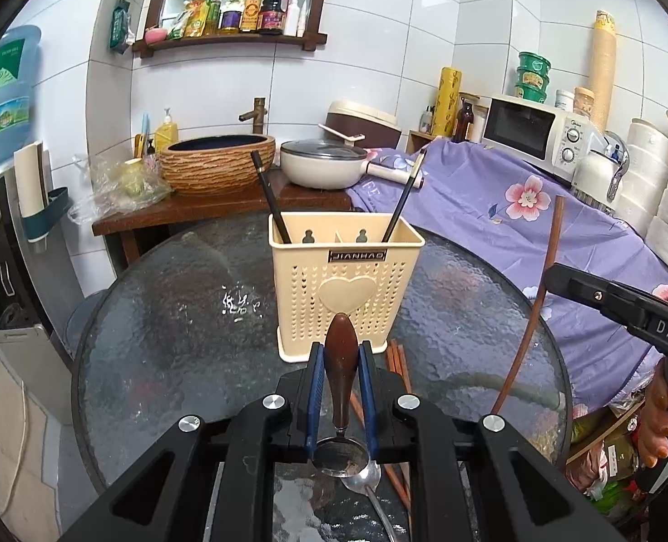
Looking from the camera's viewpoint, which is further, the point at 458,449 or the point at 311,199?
the point at 311,199

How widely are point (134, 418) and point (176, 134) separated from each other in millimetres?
1030

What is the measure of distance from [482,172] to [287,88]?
0.825 meters

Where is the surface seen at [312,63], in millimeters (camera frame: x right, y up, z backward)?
(-95, 855, -913)

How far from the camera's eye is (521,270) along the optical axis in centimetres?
62.6

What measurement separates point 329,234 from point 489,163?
85.6cm

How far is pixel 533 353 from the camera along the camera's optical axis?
340mm

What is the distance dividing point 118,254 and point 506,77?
1.622m

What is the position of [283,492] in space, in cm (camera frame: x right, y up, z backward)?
(-4.6, -19.1, -18.2)

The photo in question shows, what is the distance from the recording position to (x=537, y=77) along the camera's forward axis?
65.0 cm

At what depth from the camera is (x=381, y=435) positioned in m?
0.067

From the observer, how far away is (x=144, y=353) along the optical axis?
28.2 cm

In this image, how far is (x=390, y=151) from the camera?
930mm

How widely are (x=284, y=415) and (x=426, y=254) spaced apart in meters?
0.538

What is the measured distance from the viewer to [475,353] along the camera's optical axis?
1.115 ft

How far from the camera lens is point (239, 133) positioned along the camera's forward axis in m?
0.986

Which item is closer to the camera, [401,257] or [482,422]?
[482,422]

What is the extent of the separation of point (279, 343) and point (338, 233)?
5.80 inches

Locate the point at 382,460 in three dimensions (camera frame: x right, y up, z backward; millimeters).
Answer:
(13, -53, -64)

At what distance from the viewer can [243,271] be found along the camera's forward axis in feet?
1.483

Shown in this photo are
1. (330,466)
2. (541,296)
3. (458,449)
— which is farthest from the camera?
(541,296)

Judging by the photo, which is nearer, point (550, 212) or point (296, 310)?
point (296, 310)

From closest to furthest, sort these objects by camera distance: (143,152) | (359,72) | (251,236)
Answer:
(251,236)
(143,152)
(359,72)
